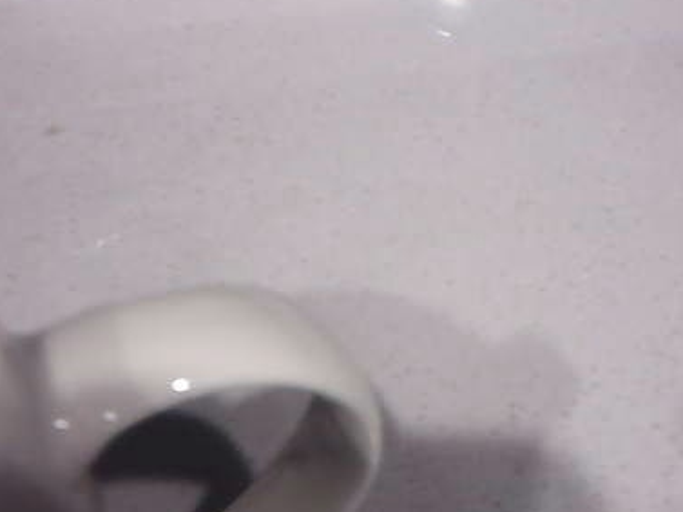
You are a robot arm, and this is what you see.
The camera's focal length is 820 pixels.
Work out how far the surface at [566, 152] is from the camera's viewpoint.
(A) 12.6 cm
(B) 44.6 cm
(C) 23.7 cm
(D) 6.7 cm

C

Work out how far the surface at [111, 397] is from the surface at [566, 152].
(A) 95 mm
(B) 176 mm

B

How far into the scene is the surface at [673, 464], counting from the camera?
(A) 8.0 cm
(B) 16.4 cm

B

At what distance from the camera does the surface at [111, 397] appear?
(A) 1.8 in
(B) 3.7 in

B

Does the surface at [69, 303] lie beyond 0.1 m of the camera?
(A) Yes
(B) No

A

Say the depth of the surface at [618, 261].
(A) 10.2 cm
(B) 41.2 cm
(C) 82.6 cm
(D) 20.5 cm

D

